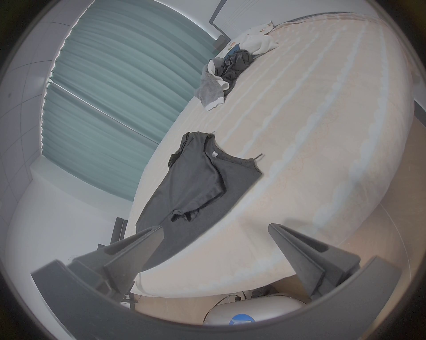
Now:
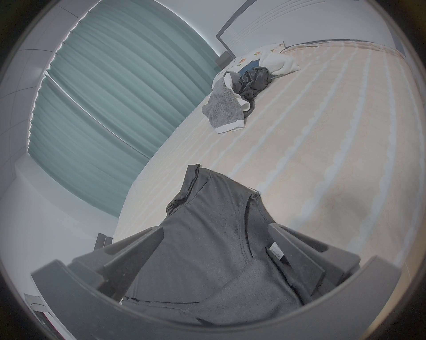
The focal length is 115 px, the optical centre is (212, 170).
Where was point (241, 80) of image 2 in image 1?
[223, 64]
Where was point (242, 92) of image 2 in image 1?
[224, 74]
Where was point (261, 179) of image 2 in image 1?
[224, 135]
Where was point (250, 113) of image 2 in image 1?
[230, 91]
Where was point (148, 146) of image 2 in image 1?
[156, 133]
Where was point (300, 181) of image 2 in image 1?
[246, 131]
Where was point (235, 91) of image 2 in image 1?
[217, 75]
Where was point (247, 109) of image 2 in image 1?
[227, 88]
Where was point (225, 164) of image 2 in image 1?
[207, 131]
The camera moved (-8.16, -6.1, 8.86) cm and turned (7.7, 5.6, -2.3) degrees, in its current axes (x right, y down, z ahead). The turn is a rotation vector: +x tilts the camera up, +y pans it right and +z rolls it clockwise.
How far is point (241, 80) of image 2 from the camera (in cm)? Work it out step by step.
Match in image 1: (223, 64)
Lens distortion: too large to triangulate
Estimated depth ~ 35.6 cm
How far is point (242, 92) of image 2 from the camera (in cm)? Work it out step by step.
Match in image 1: (224, 74)
Lens distortion: too large to triangulate
Estimated depth ~ 35.4 cm
